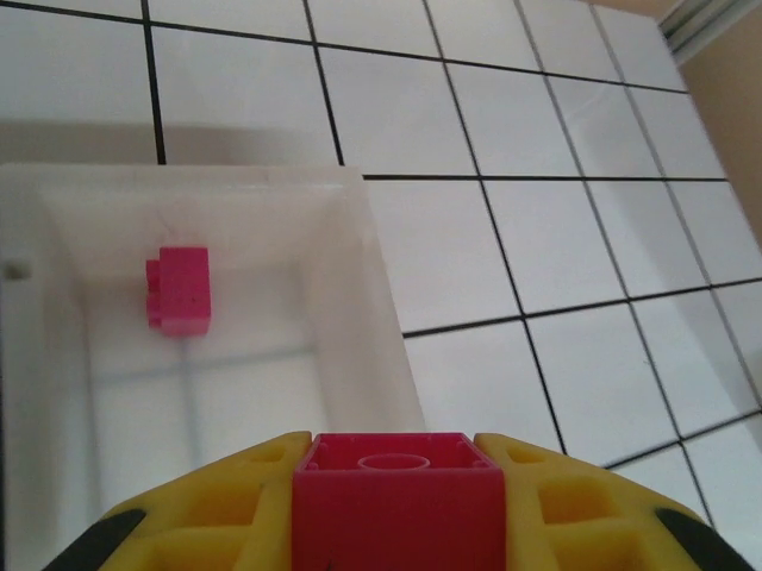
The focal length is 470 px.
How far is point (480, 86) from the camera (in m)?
0.356
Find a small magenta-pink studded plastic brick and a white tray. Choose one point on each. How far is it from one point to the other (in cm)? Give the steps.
Small magenta-pink studded plastic brick: pixel (179, 303), depth ≈ 19.0 cm
White tray: pixel (114, 407), depth ≈ 19.6 cm
Gap in the image plane ≈ 5.3 cm
Depth gap = 19.6 - 19.0 = 0.6 cm
Distance = √(gap in the image plane² + depth gap²) = √(5.3² + 0.6²) = 5.3 cm
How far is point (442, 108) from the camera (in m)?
0.333
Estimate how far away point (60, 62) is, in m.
0.239
